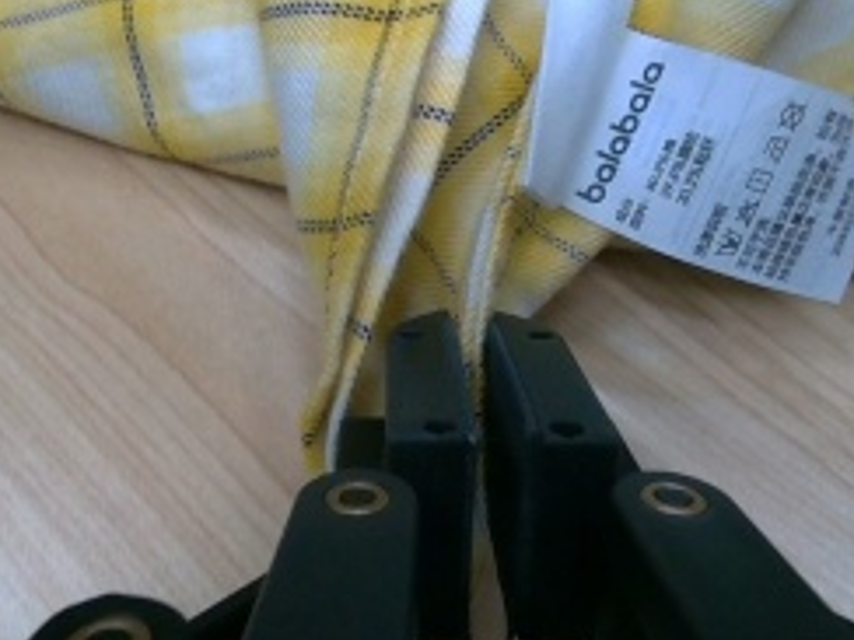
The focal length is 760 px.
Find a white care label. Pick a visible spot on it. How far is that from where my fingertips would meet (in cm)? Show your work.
Where the fingertips would meet: pixel (450, 390), depth: about 11.2 cm
White care label: pixel (705, 145), depth: about 11.2 cm
Forward = object depth - fingertip depth = 11.2 - 11.2 = 0.0 cm
Right of the fingertips: about 3.8 cm
Down from the fingertips: about -3.6 cm
Straight-line distance = sqrt(forward^2 + right^2 + down^2) = sqrt(0.0^2 + 3.8^2 + (-3.6)^2) = 5.2 cm
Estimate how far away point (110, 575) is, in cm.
10.5
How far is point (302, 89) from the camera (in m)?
0.095
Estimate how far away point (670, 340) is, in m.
0.119
